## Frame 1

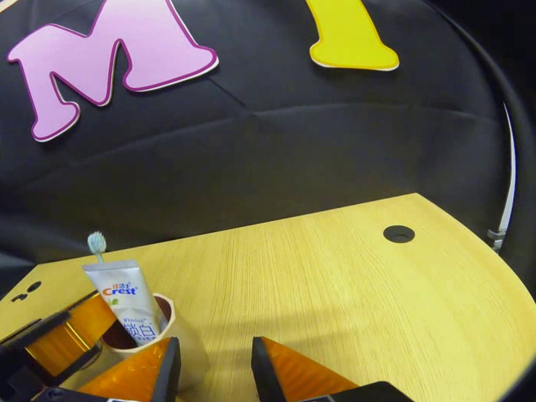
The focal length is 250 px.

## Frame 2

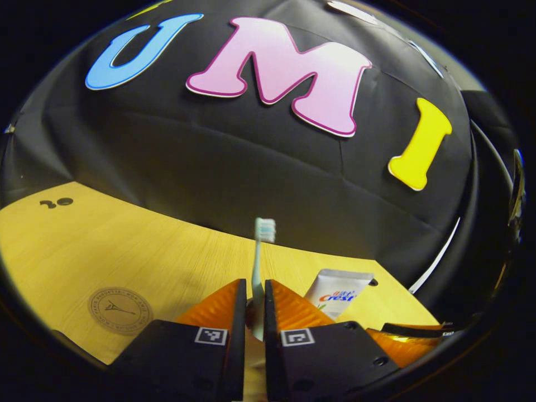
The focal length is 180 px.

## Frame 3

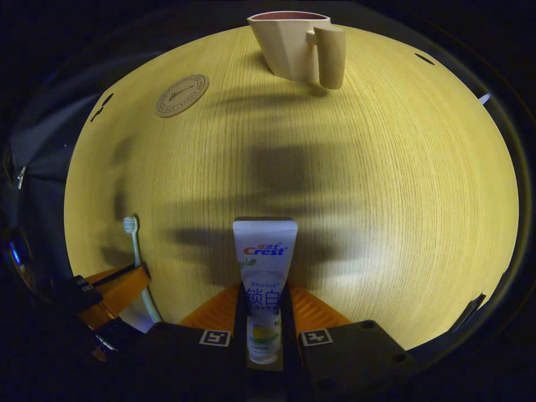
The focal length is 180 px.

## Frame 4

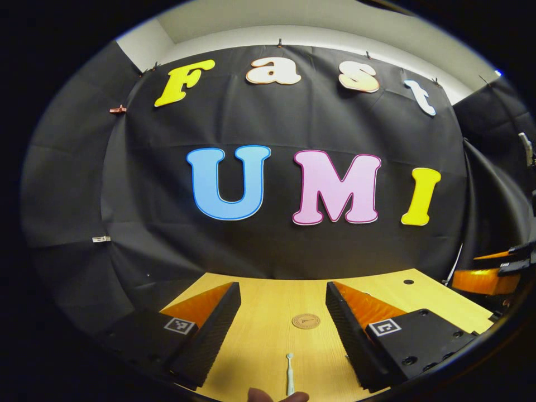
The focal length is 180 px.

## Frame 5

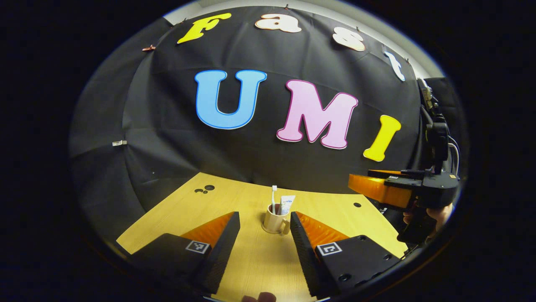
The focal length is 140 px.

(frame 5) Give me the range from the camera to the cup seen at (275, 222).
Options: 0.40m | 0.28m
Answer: 0.40m
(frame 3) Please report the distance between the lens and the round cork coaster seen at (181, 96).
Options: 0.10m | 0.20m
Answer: 0.20m
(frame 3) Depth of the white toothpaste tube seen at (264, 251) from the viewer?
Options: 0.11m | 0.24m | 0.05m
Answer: 0.11m
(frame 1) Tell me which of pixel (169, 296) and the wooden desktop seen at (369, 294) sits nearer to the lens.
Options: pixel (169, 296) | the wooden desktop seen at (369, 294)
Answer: the wooden desktop seen at (369, 294)
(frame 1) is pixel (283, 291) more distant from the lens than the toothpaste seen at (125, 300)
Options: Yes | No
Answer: Yes
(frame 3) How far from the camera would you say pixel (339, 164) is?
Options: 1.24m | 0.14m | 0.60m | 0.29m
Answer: 0.14m
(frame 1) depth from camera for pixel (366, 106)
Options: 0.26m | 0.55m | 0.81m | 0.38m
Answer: 0.38m
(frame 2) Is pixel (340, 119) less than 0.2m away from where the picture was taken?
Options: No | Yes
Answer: No
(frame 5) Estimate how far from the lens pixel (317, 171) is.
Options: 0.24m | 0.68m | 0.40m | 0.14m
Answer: 0.68m
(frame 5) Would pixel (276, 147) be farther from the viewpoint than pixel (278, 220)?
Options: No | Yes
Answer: Yes
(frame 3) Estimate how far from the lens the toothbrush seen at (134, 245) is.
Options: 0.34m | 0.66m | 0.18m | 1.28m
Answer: 0.18m
